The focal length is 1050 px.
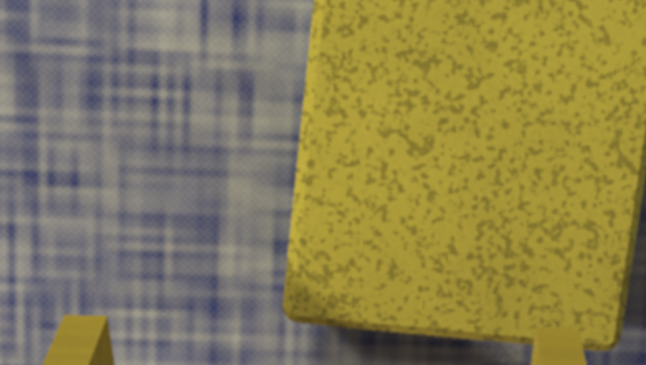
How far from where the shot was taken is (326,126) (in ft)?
0.647

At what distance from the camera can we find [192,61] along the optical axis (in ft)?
0.724

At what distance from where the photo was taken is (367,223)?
200 mm

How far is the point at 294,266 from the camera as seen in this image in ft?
0.663

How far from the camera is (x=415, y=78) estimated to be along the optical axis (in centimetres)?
19.6

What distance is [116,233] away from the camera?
22.7 cm

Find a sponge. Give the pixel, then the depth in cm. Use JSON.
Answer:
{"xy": [483, 60], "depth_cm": 19.5}

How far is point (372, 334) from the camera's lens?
0.230 metres
